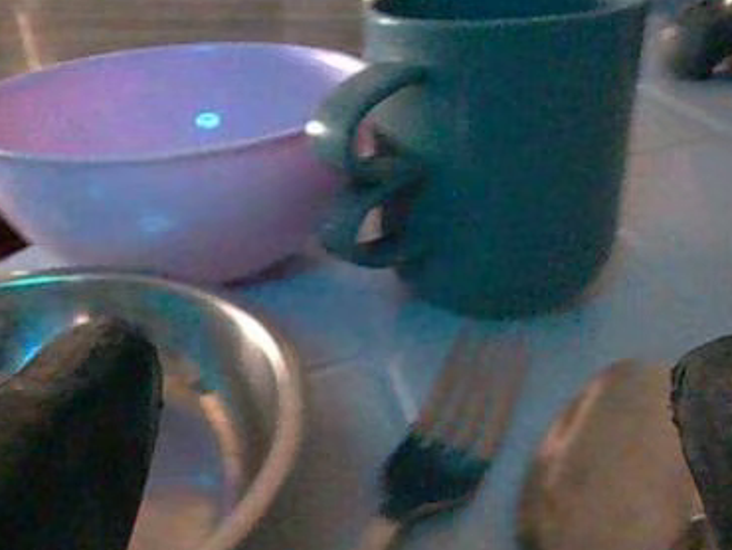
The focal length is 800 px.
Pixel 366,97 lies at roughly 20.7 cm from the camera.
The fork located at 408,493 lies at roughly 18.1 cm from the camera.
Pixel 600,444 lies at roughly 17.1 cm from the camera.
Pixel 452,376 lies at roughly 22.0 cm from the camera.
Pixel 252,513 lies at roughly 14.7 cm from the camera.
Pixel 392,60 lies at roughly 21.8 cm from the camera.
